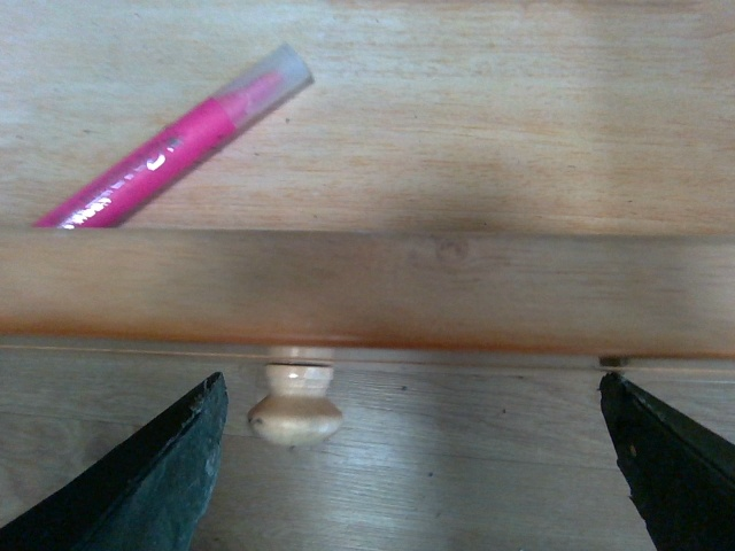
Measured from the camera, the spot at pixel (504, 462) is 41.4 centimetres away.
Comparing the spot at pixel (682, 193) with the spot at pixel (18, 93), the object at greater depth is the spot at pixel (18, 93).
Relative to the camera, the spot at pixel (348, 38) sits at a depth of 18.2 centimetres.
A straight line from the spot at pixel (348, 38) to the spot at pixel (682, 193) would be 13.8 centimetres long.
The z-distance from the camera to the spot at pixel (670, 60) is 17.1 centimetres.
The estimated depth of the spot at pixel (550, 186) from the camera is 16.4 centimetres.
